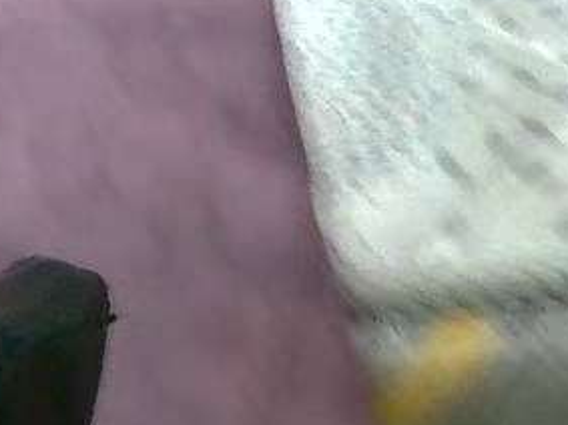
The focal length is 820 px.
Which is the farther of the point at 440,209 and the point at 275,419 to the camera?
the point at 440,209

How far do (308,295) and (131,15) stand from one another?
0.202 feet

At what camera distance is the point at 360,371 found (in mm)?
166

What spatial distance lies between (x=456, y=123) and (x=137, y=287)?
10.7 centimetres

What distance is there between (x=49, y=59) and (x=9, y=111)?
1.2 centimetres

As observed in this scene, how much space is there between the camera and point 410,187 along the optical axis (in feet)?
0.660

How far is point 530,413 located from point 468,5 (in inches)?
5.55

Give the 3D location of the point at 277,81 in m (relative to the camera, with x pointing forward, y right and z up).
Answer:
(0.157, -0.001, 0.025)

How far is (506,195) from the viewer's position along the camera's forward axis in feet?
0.650

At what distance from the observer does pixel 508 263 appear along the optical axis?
182mm

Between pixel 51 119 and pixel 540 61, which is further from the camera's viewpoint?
pixel 540 61

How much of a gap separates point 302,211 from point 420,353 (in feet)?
0.143

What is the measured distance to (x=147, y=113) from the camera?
15.3cm

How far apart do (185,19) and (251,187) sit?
0.109 feet

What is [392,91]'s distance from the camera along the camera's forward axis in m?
0.230

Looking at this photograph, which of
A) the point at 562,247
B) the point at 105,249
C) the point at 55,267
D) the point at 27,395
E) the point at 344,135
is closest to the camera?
the point at 27,395

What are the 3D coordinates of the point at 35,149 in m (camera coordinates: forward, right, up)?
(0.151, -0.045, 0.011)

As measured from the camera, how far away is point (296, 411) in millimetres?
155

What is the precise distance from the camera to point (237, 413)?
0.152 meters

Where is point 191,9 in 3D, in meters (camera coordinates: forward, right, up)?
(0.152, -0.017, 0.037)

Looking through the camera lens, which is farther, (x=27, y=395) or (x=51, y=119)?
(x=51, y=119)

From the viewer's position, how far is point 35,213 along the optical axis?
0.491 feet

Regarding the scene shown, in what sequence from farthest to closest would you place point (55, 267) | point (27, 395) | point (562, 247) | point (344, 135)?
1. point (344, 135)
2. point (562, 247)
3. point (55, 267)
4. point (27, 395)
